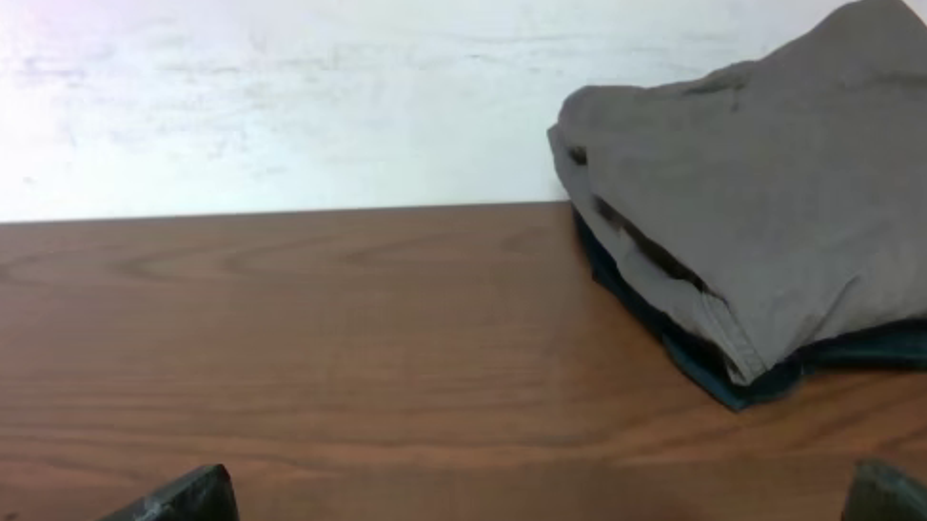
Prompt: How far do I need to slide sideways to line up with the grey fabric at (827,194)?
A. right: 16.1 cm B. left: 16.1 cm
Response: A. right: 16.1 cm

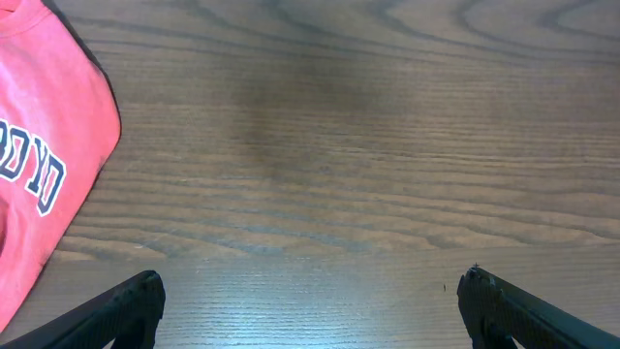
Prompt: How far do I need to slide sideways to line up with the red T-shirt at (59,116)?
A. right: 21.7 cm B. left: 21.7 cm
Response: B. left: 21.7 cm

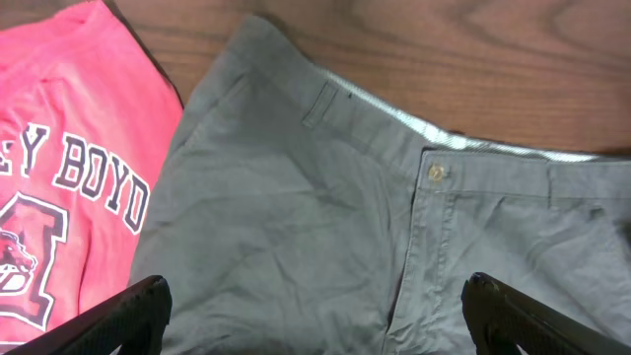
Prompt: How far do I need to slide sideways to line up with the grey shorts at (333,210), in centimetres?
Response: right: 1.5 cm

